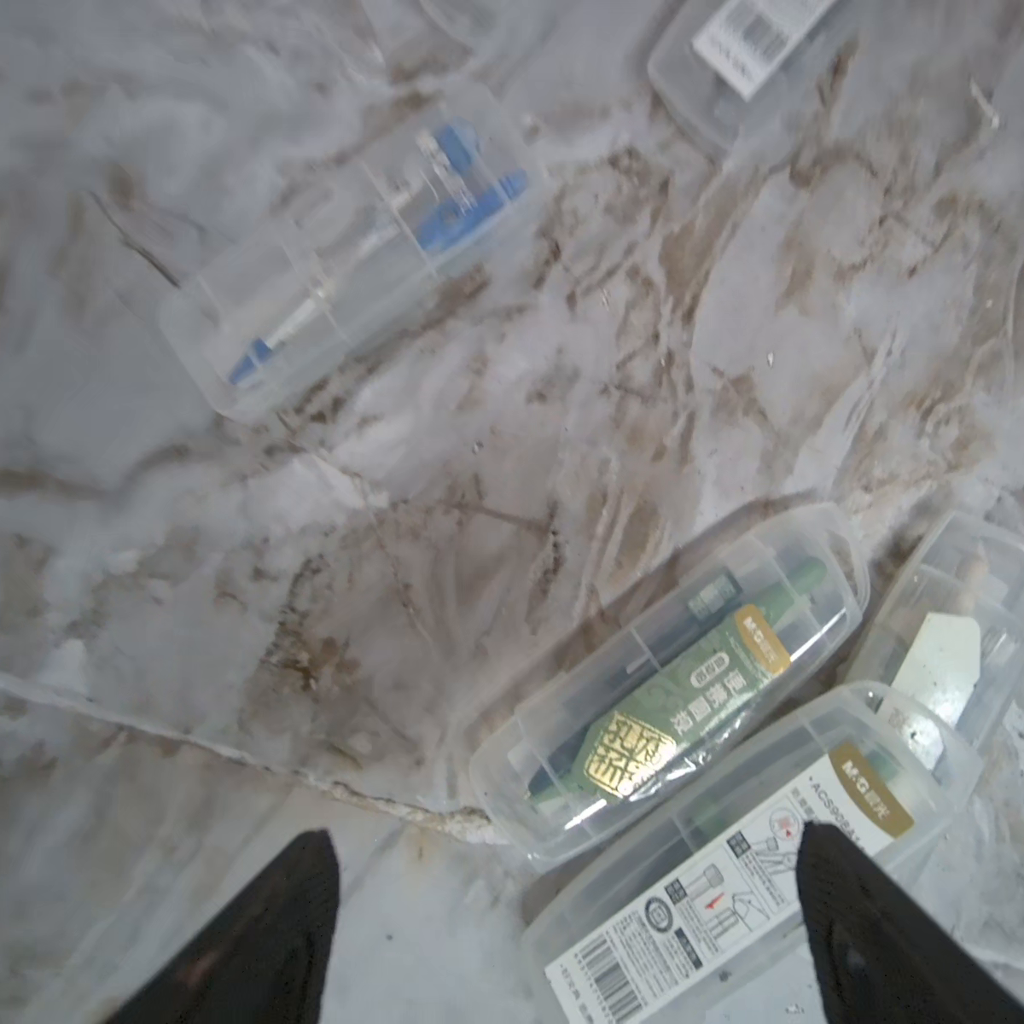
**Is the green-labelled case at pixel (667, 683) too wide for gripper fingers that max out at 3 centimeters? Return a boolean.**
True

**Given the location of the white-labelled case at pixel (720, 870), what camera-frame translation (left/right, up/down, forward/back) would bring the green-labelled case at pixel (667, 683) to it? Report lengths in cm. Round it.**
Right: 1 centimeter; down: 4 centimeters; back: 1 centimeter.

